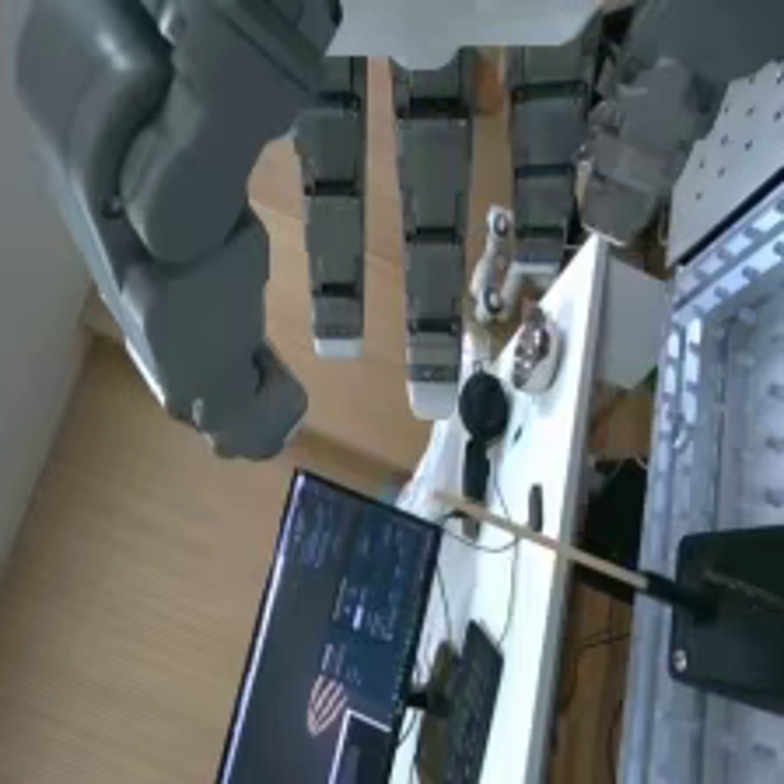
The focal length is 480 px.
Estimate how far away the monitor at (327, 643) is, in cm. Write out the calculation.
Actual size ~ 32.2 cm
Opposite edges: (256, 626), (412, 665)
Size in pixels = sqrt((412 - 256)**2 + (665 - 626)**2) = 161 px
Distance from the camera = focal length * actual size / size in pixels = 480 * 32.2 / 161 = 96.0 cm
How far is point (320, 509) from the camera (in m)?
1.006
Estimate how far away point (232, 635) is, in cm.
251.9
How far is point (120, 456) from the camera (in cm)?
258.9
